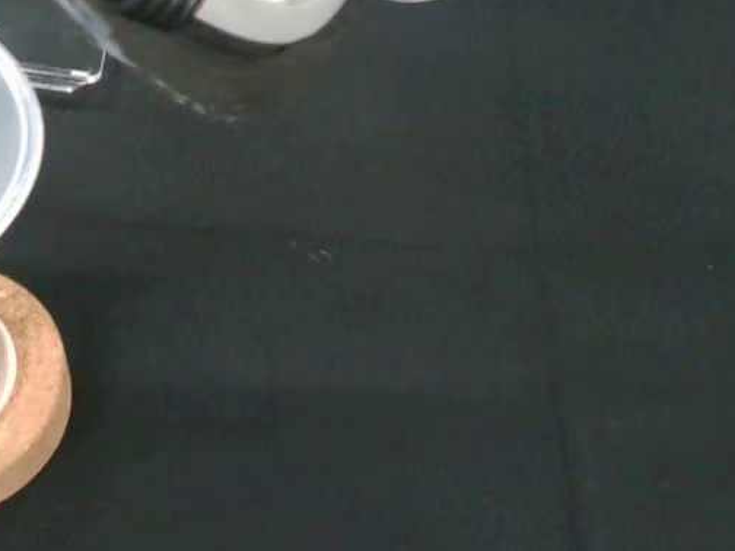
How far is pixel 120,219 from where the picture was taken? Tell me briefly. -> 0.359 m.
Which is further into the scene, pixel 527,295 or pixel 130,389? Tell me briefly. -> Looks like pixel 527,295.
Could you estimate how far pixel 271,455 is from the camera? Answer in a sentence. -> The depth is 0.332 m.
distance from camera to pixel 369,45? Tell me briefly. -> Estimated at 0.425 m.
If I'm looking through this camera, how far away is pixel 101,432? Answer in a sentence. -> Pixel 101,432 sits about 0.323 m away.
